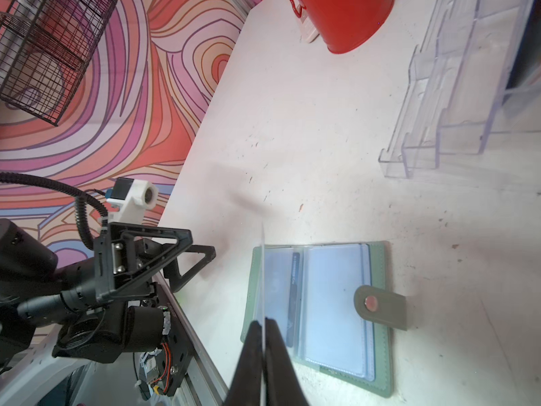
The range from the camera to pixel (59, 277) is 242 millimeters.
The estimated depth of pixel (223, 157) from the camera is 461 millimeters.
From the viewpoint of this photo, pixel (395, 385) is 164 millimeters away.
